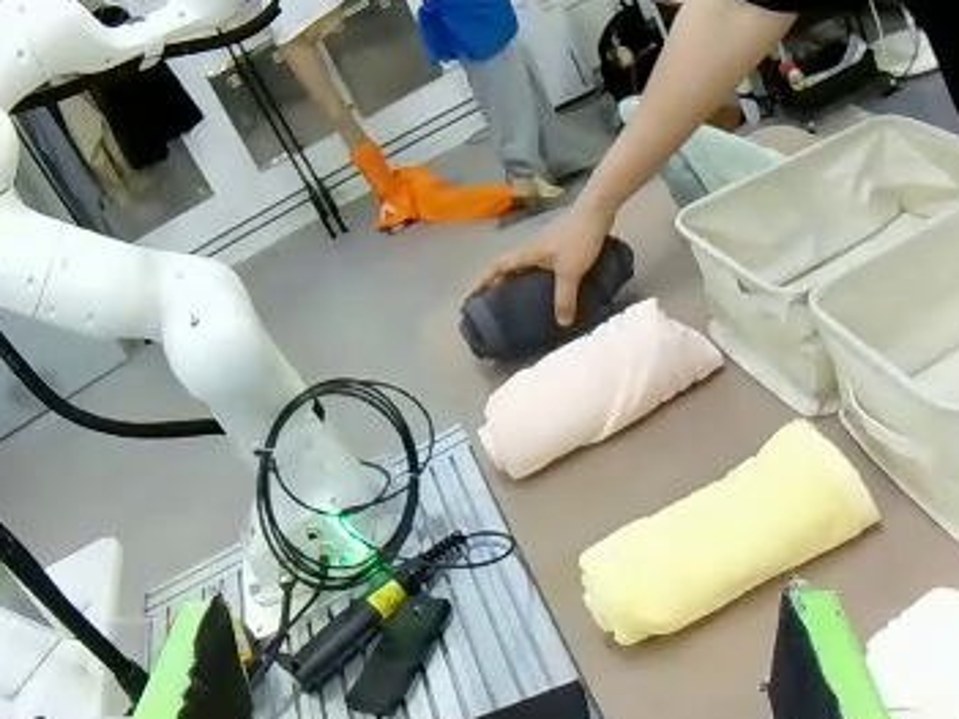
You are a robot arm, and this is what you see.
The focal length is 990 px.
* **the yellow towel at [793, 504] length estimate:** 21.8 centimeters.
